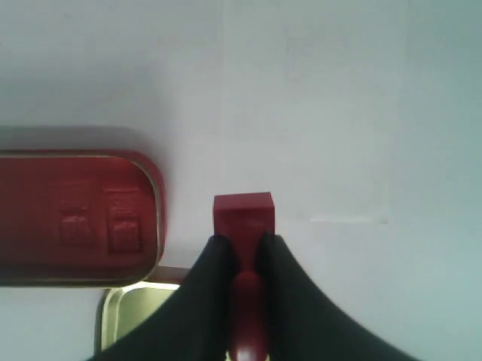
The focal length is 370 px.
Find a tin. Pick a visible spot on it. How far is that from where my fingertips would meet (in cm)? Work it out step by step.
Where the fingertips would meet: at (244, 262), depth ≈ 12.0 cm
Tin: at (83, 212), depth ≈ 22.6 cm
Ahead = object depth − fingertip depth = 22.6 − 12.0 = 10.6 cm
Right of the fingertips ≈ -9.6 cm
Down from the fingertips ≈ -0.2 cm
Total distance = √(ahead² + right² + down²) = √(10.6² + (-9.6)² + (-0.2)²) = 14.3 cm
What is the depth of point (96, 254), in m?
0.230
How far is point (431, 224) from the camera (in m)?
0.233
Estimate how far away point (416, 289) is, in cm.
24.2
